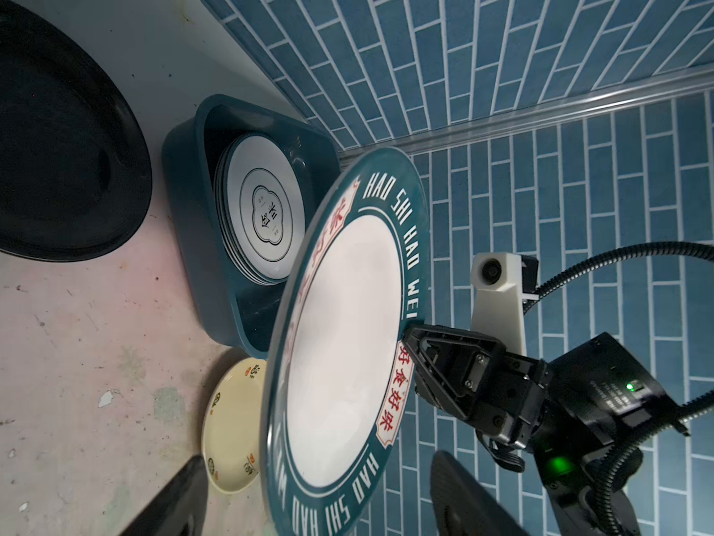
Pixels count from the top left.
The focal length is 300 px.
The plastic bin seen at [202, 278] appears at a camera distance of 28.0 cm.
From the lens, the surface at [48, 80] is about 19.1 cm away.
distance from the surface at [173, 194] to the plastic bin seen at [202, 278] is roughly 7.9 cm
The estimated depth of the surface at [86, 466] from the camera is 19.5 cm.
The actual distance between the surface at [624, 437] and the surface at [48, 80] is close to 48.7 cm.
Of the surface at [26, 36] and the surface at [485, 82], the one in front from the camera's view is the surface at [26, 36].
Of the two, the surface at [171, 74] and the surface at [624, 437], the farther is the surface at [171, 74].
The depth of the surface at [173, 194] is 27.2 cm.
